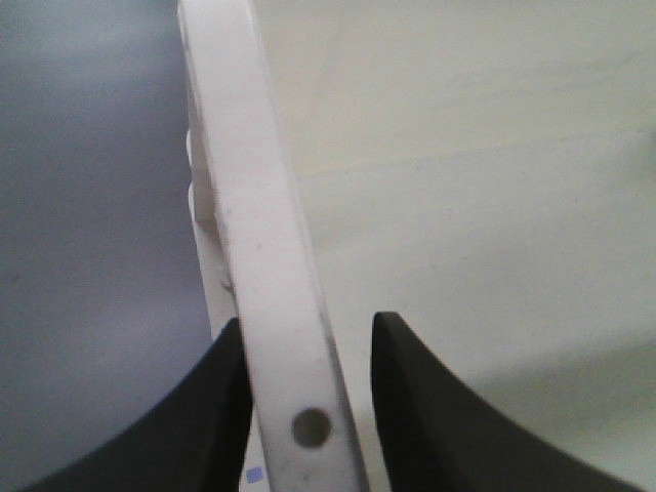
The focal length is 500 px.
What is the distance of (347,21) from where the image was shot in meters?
0.22

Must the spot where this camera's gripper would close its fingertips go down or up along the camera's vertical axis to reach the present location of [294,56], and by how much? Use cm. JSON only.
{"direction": "up", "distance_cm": 10.5}

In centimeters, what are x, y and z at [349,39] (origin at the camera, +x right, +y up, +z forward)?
(1.5, 8.3, 23.0)

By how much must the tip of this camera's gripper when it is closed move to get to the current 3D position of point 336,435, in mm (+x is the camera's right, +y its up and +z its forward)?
(3, -8, -28)

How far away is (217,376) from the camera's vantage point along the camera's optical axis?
0.09 m

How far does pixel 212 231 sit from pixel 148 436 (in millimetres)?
297

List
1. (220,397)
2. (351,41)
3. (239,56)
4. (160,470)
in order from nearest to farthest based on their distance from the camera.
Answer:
(160,470) < (220,397) < (239,56) < (351,41)

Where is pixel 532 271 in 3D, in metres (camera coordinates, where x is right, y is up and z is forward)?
(0.149, -0.032, 0.353)

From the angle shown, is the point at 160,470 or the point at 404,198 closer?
the point at 160,470

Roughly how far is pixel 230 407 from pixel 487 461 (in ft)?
0.14

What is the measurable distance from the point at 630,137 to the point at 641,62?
10.5cm

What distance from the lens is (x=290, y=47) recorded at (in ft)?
0.72

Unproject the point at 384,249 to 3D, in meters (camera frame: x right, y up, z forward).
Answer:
(0.046, -0.017, 0.338)

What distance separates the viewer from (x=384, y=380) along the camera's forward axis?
10.2cm

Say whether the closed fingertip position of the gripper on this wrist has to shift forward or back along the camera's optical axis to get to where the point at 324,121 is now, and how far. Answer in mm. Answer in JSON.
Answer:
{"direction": "forward", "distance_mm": 169}

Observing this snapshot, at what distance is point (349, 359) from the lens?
308 mm

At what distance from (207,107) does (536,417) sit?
0.30m

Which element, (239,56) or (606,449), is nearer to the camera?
(239,56)

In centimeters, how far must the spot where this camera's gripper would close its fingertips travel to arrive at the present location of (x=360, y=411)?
19.2

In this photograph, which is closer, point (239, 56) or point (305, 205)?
point (239, 56)

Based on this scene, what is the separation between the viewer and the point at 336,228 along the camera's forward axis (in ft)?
1.11

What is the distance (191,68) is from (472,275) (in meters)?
0.28

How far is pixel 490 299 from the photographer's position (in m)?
0.34

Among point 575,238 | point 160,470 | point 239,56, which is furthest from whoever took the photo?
point 575,238

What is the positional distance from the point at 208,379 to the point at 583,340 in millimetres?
320

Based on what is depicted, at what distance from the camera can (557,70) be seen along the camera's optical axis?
0.31m

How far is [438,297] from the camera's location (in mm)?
332
